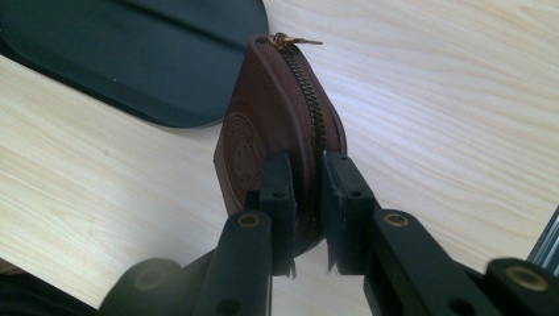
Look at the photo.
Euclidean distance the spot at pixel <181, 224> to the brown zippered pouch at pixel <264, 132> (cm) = 19
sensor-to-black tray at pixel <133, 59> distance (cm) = 27
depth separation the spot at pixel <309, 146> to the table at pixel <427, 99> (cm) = 14
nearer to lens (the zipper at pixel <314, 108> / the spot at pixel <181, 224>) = zipper at pixel <314, 108>
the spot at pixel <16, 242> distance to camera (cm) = 29
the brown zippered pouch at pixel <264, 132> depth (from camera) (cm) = 13
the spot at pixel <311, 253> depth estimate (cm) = 27
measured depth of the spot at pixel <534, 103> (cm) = 25
